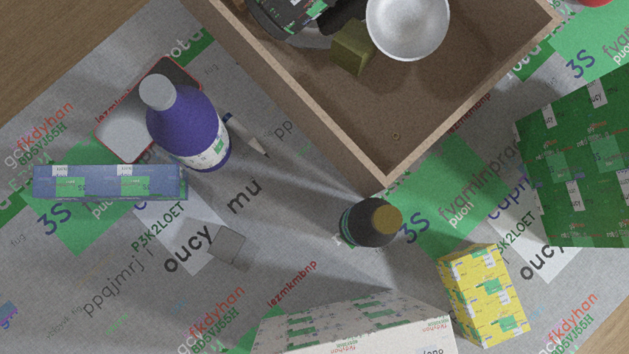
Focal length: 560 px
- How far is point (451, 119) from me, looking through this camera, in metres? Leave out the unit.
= 0.647
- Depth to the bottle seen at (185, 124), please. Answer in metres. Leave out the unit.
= 0.575
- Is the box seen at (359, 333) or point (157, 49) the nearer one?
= box seen at (359, 333)
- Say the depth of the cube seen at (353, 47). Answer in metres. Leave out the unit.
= 0.716
